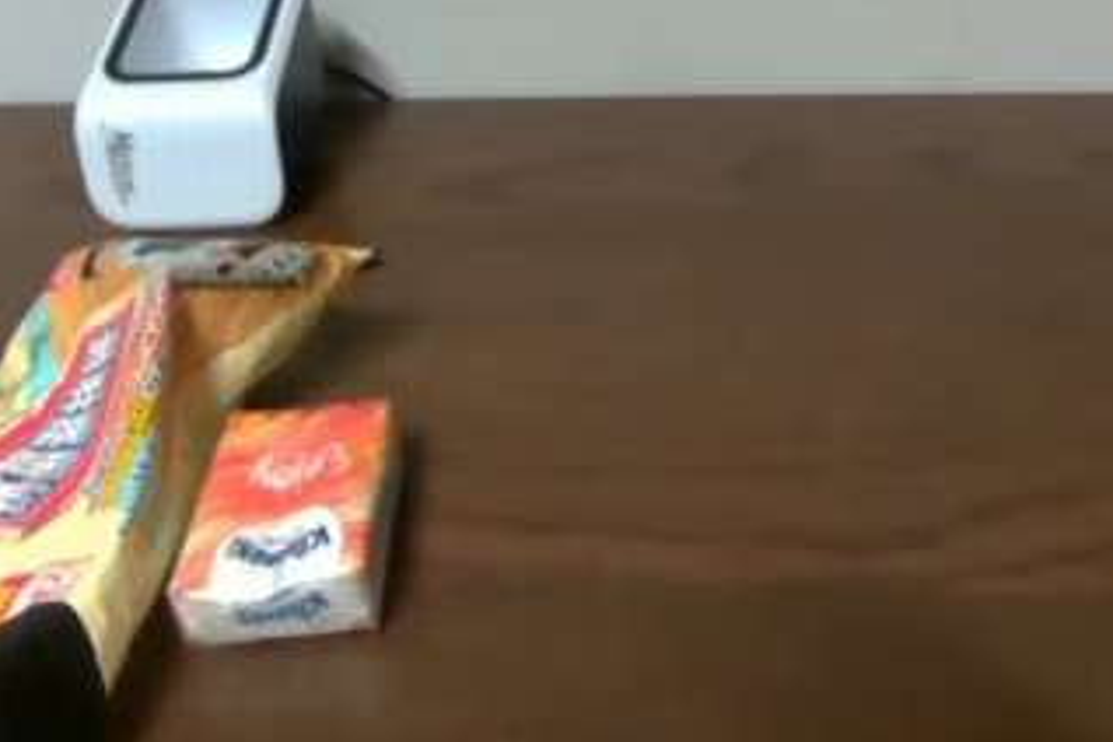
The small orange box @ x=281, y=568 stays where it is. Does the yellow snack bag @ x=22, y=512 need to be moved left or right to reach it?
right
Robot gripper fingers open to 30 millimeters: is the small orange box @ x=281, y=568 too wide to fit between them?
yes
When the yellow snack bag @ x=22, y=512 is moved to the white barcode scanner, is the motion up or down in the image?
up
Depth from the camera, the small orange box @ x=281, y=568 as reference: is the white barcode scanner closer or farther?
farther
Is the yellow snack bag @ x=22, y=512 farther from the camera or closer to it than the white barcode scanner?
closer
